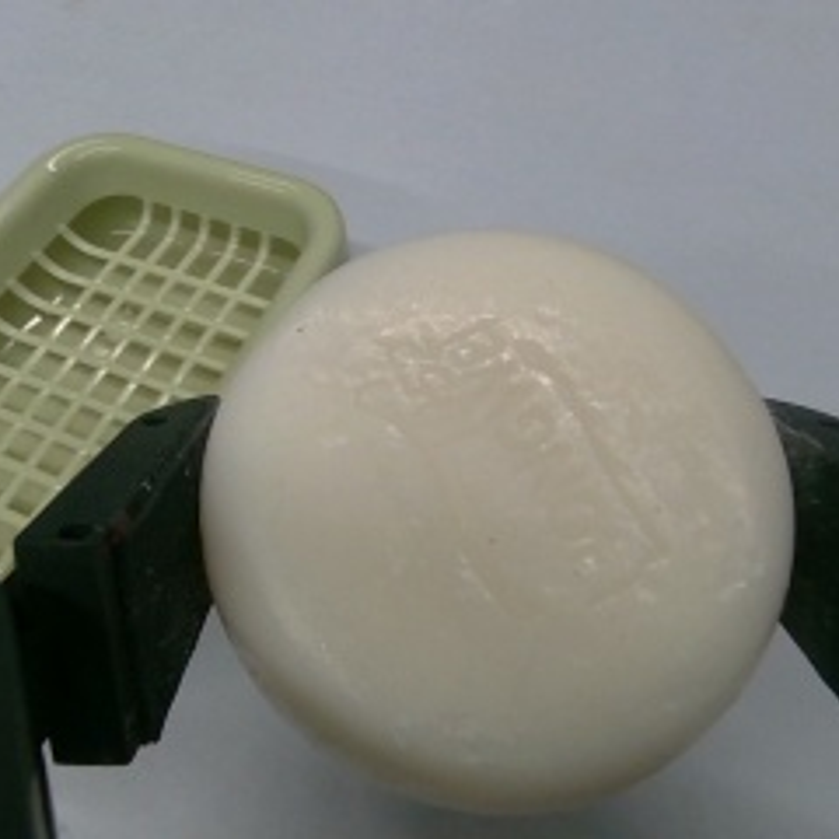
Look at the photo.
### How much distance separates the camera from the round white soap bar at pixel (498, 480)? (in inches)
3 inches.

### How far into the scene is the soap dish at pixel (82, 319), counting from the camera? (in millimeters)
180 millimeters.

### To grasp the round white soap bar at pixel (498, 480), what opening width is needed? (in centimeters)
6 centimeters.

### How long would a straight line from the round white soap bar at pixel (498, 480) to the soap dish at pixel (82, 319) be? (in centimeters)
14 centimeters.

